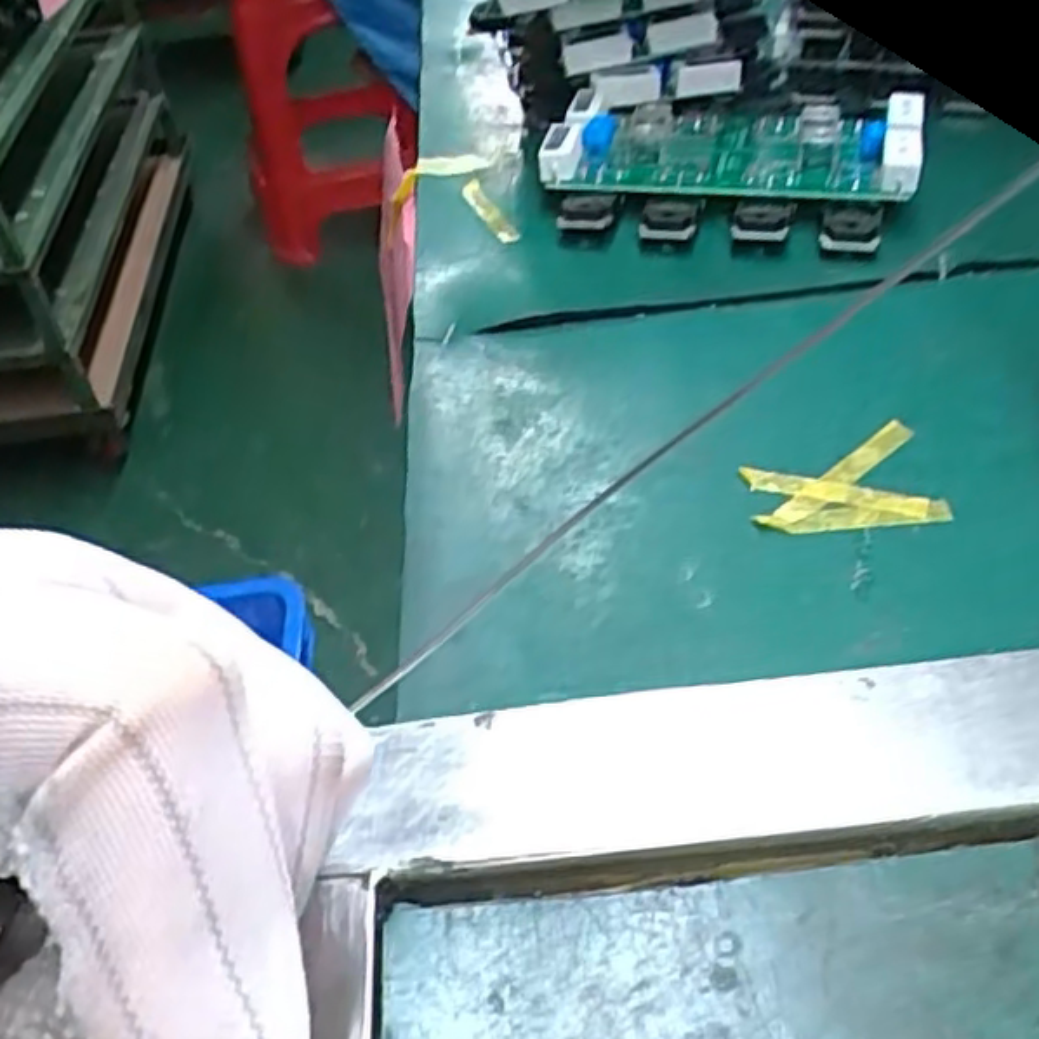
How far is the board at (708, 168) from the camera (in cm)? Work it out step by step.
Endpoints: (537, 171), (922, 171)
Physical span: about 11.4 cm
Apparent span = 922 - 537 = 385 px
Focal length: about 1060 px
Depth = focal length * physical span / apparent span = 1060 * 11.4 / 385 = 31.4 cm
